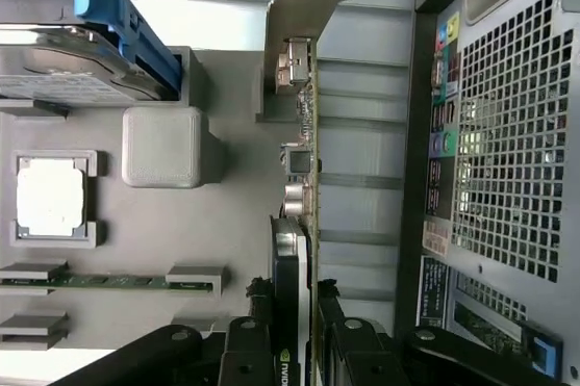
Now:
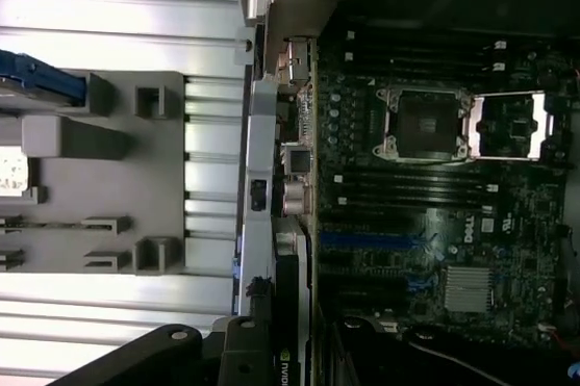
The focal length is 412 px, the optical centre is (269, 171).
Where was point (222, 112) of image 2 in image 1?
[368, 114]
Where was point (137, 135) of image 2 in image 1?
[242, 146]
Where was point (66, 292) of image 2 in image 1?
hidden
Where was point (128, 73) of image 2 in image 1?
[232, 54]
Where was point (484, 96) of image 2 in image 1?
out of view
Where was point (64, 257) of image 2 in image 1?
[131, 326]
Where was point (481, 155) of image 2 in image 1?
out of view
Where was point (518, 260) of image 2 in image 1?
out of view
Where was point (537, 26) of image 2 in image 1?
out of view
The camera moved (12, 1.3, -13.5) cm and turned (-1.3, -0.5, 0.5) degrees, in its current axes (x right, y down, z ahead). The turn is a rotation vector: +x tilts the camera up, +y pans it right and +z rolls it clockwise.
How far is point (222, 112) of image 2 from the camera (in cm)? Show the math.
Same point in image 1: (368, 114)
Lens distortion: small
With the camera's turn undone = (368, 114) rotated by (1.3, 0.5, -0.5) degrees = (372, 103)
Disparity in x = 372 - 222 = 150 px
Pixels from centre = 372 - 269 = 103 px
Depth = (focal length × move right - pixels from centre × move ahead) / disparity = (412 × 12 - 103 × (-13.5)) / 150 = (4944 - (-1390.5)) / 150 = 6334.5 / 150 = 42.2 cm
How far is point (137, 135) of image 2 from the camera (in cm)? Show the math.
Same point in image 1: (242, 146)
Lens distortion: small
With the camera's turn undone = (242, 146) rotated by (1.3, 0.5, -0.5) degrees = (245, 137)
Disparity in x = 245 - 137 = 108 px
Pixels from centre = 245 - 269 = -24 px
Depth = (focal length × move right - pixels from centre × move ahead) / disparity = (412 × 12 - (-24) × (-13.5)) / 108 = (4944 - 324) / 108 = 4620 / 108 = 42.8 cm
